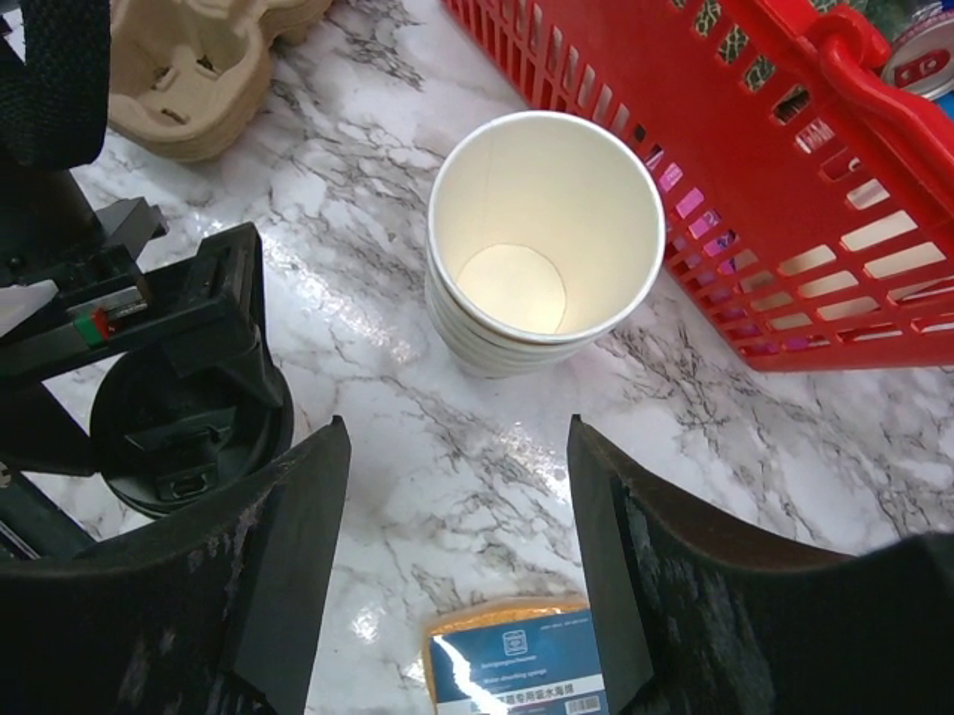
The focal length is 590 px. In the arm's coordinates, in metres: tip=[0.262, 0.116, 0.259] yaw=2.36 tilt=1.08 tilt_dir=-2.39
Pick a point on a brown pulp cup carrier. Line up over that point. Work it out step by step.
Brown pulp cup carrier: pixel (190, 60)
Where the gripper would land: (446, 466)
Offset right in the picture ≈ -0.179 m
Offset up in the picture ≈ 0.275 m
Picture right, in the arm's axes = (cos(yaw), sin(yaw)) = (cos(2.36), sin(2.36)) = (-0.710, 0.704)
Picture up, in the arm's axes = (-sin(yaw), cos(yaw)) = (-0.704, -0.710)
Move = offset right · picture right + offset up · picture up = -0.179 · (-0.710, 0.704) + 0.275 · (-0.704, -0.710) = (-0.067, -0.321) m
Target = tip + move = (0.262, 0.116) + (-0.067, -0.321) = (0.195, -0.205) m
Length of the move = √((-0.067)² + (-0.321)²) = 0.328 m
Already lined up (within 0.02 m)? 0.328 ≥ 0.02, so no
